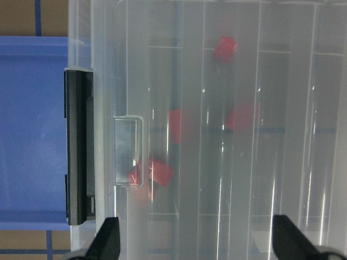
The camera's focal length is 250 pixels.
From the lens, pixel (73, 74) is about 11 inches away.
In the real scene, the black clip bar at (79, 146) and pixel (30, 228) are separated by 11 inches, point to point.
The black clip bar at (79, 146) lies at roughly 11 inches from the camera.
